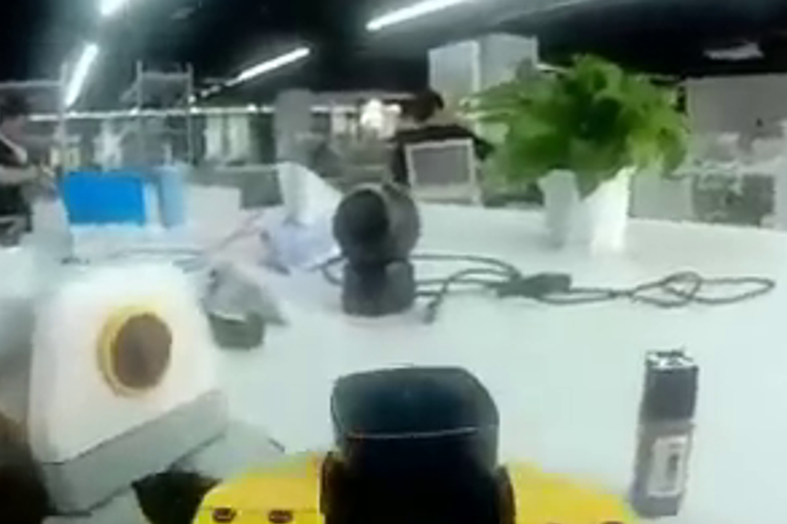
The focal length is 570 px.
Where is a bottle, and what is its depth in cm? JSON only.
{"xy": [672, 374], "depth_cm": 21.7}
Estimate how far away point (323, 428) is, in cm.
34.1
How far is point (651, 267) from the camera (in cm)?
73.1
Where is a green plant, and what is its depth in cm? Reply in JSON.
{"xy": [589, 119], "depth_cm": 82.8}
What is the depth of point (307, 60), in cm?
550.7
